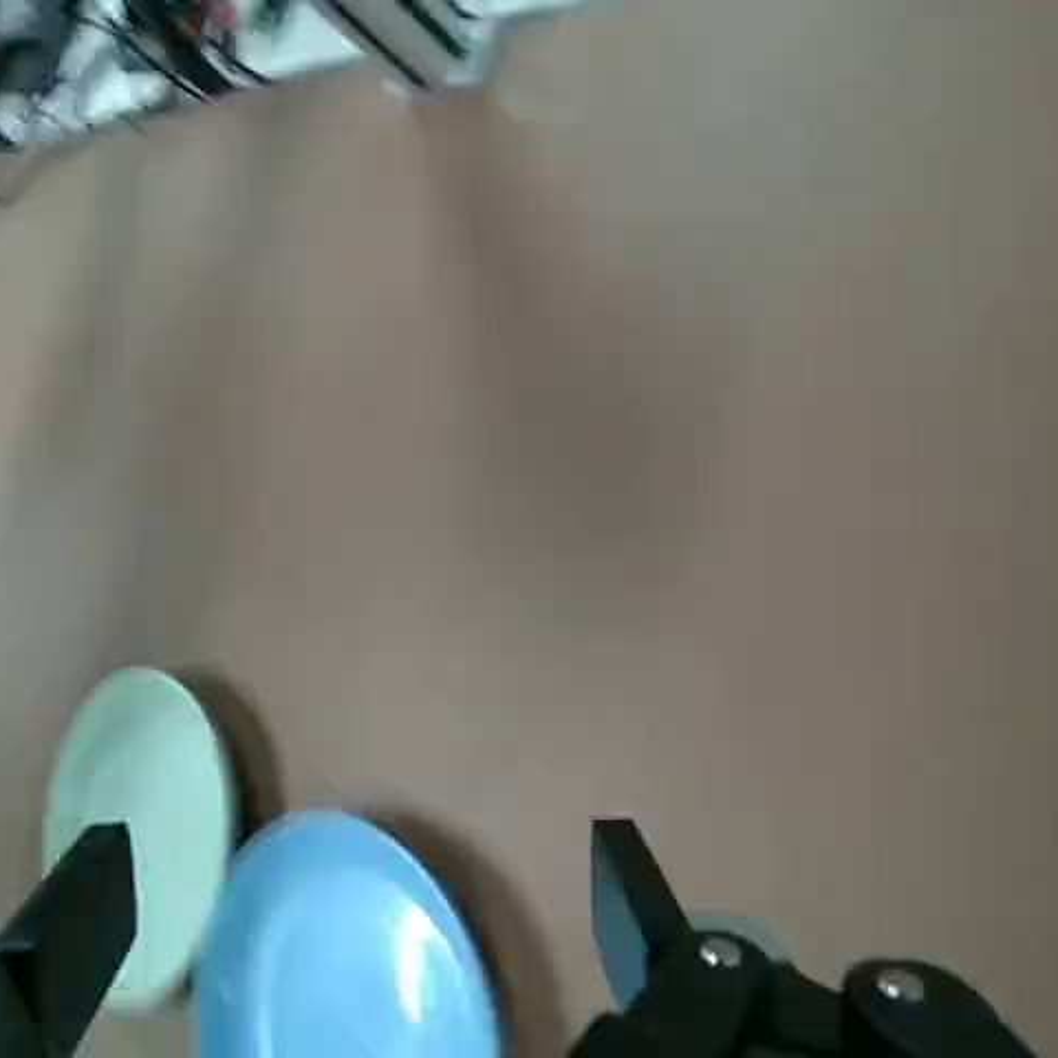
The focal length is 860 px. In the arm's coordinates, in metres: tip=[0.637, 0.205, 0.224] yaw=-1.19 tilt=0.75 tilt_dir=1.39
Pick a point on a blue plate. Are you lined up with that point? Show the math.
Blue plate: pixel (344, 948)
Spot straight below the gripper: (754, 787)
Error right in the image ~ -0.211 m
Error up in the image ~ -0.083 m
Image right, in the arm's axes = (cos(yaw), sin(yaw)) = (cos(-1.19), sin(-1.19)) = (0.372, -0.928)
Image up, in the arm's axes = (-sin(yaw), cos(yaw)) = (0.928, 0.372)
Move = error right * image right + error up * image up = -0.211 * (0.372, -0.928) + (-0.083) * (0.928, 0.372) = (-0.156, 0.165) m
Target = tip + move = (0.637, 0.205) + (-0.156, 0.165) = (0.481, 0.370) m
Distance to move = sqrt((-0.156)**2 + 0.165**2) = 0.227 m
Lined up (within 0.02 m)? 0.227 >= 0.02, so no
